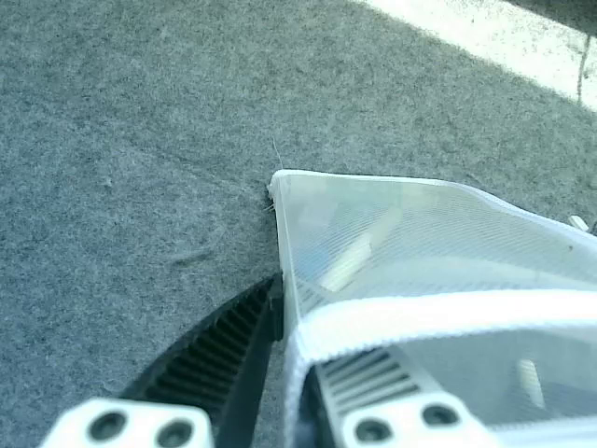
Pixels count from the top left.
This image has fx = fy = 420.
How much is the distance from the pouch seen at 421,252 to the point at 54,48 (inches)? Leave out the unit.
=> 11.1
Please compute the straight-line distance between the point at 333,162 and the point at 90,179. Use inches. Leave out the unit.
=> 6.4
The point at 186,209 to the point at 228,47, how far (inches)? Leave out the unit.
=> 4.6
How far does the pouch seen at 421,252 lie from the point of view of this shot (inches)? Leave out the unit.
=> 10.1
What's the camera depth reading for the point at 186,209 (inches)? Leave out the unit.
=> 11.1
